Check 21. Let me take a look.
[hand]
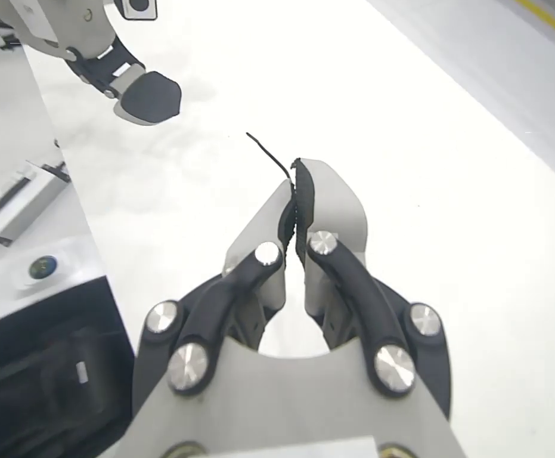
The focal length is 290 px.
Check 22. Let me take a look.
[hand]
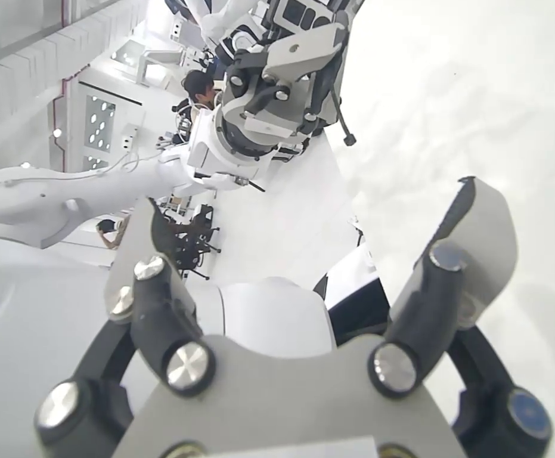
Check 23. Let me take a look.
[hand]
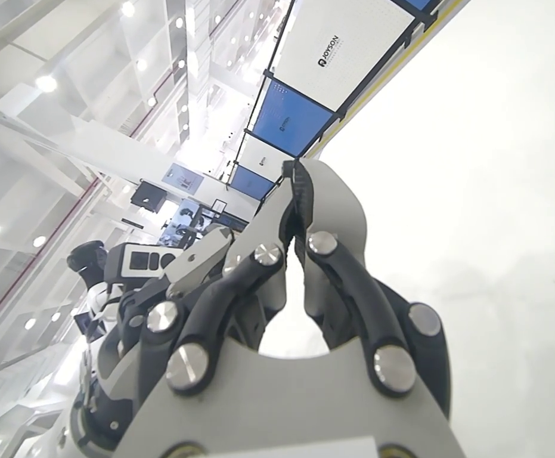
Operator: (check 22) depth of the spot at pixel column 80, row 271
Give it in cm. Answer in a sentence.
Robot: It's 40.6 centimeters away.
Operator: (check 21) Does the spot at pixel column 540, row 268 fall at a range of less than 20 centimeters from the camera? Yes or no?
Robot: No
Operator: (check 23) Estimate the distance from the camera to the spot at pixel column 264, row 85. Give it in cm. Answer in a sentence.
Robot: It's 297.4 centimeters away.
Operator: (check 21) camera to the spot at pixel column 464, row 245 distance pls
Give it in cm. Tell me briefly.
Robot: Maybe 32.8 centimeters.
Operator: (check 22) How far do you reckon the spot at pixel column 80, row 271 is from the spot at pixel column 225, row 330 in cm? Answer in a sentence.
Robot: My estimate is 21.6 centimeters.
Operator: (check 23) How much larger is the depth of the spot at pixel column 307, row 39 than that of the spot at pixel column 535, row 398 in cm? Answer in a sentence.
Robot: The spot at pixel column 307, row 39 is 211.4 centimeters farther back.
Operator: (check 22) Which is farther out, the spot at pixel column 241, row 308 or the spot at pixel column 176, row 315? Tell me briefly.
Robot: Probably the spot at pixel column 241, row 308.
